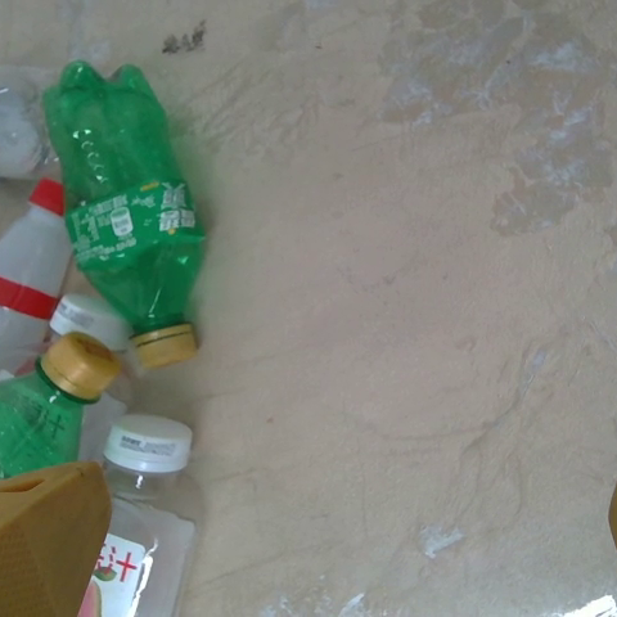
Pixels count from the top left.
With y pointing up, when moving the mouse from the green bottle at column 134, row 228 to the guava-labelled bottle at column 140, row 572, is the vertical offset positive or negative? negative
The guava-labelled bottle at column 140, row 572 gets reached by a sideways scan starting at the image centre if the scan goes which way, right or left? left
